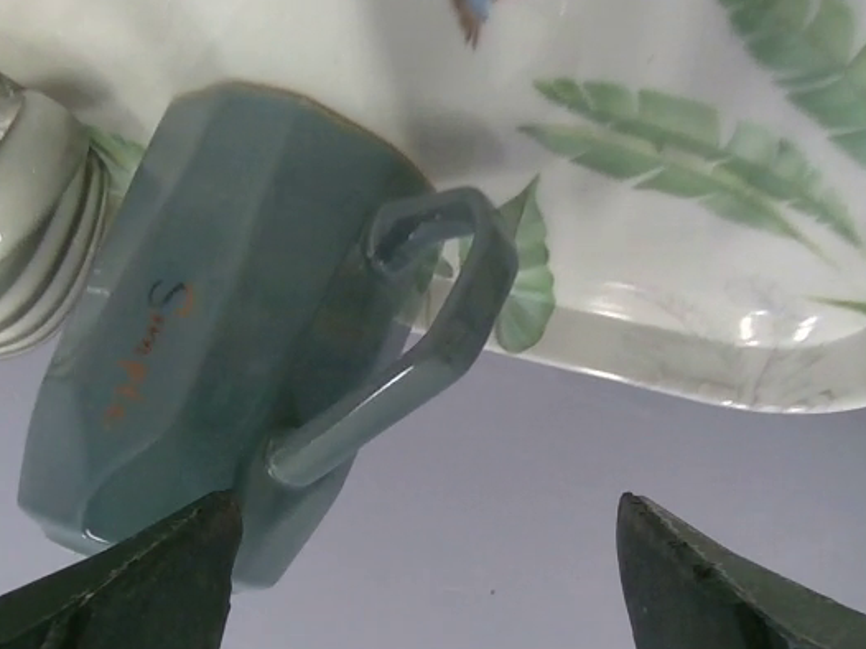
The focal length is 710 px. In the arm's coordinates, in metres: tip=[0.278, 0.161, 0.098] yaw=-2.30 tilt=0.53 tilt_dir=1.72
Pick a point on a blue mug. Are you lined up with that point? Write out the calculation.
Blue mug: at (231, 376)
Where the gripper would land: (551, 194)
Error right in the image ≈ -0.049 m
Error up in the image ≈ 0.005 m (as if seen from straight overhead; perspective puts the point's pixel below the landing spot)
Image right, in the arm's axes = (cos(yaw), sin(yaw)) = (cos(-2.30), sin(-2.30)) = (-0.666, -0.746)
Image up, in the arm's axes = (-sin(yaw), cos(yaw)) = (0.746, -0.666)
Move = error right · image right + error up · image up = -0.049 · (-0.666, -0.746) + 0.005 · (0.746, -0.666) = (0.036, 0.033) m
Target = tip + move = (0.278, 0.161) + (0.036, 0.033) = (0.314, 0.194) m
Length of the move = √(0.036² + 0.033²) = 0.049 m
Lined up (within 0.02 m)? 0.049 ≥ 0.02, so no
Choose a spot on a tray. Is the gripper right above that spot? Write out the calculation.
Tray: at (802, 170)
Where the gripper would land: (551, 194)
Error right in the image ≈ 0.049 m
Error up in the image ≈ 0.029 m
Image right, in the arm's axes = (cos(yaw), sin(yaw)) = (cos(-2.30), sin(-2.30)) = (-0.666, -0.746)
Image up, in the arm's axes = (-sin(yaw), cos(yaw)) = (0.746, -0.666)
Move = error right · image right + error up · image up = 0.049 · (-0.666, -0.746) + 0.029 · (0.746, -0.666) = (-0.011, -0.056) m
Target = tip + move = (0.278, 0.161) + (-0.011, -0.056) = (0.267, 0.105) m
Length of the move = √((-0.011)² + (-0.056)²) = 0.057 m
Lined up (within 0.02 m)? 0.057 ≥ 0.02, so no
